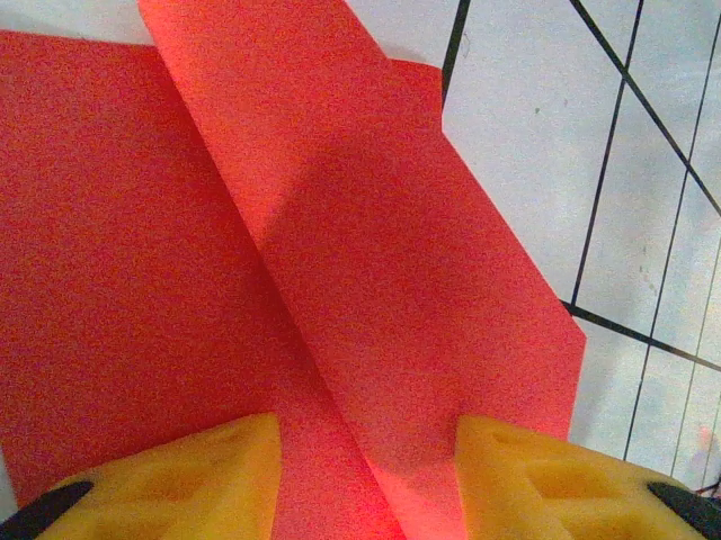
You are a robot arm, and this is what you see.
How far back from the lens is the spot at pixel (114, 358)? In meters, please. 0.073 m.
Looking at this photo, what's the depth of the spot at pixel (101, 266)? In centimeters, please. 7.1 cm.
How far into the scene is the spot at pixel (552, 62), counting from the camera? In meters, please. 0.147 m.
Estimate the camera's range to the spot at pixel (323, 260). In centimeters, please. 8.9 cm.
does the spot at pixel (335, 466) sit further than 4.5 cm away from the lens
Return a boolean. True
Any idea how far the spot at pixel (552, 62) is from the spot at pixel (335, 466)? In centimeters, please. 14.1 cm.
